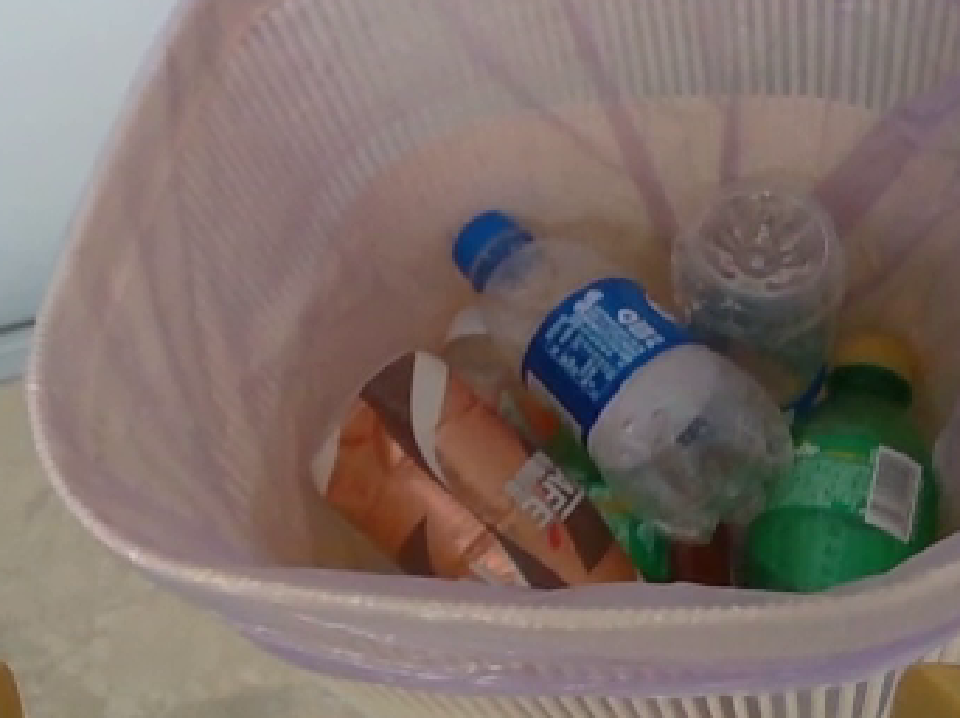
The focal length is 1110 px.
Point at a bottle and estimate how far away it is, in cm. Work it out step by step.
Location: (854, 506)
Edges: (795, 450), (936, 512)
Size in the image = sqrt((936 - 795)**2 + (512 - 450)**2) = 154 px
Actual size ~ 4.6 cm
Depth = focal length * actual size / size in the image = 1110 * 4.6 / 154 = 33.2 cm
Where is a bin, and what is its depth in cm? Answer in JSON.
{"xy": [585, 15], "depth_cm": 38.0}
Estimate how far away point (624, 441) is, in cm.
37.2
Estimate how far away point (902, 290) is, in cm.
40.6
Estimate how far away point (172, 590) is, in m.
0.23
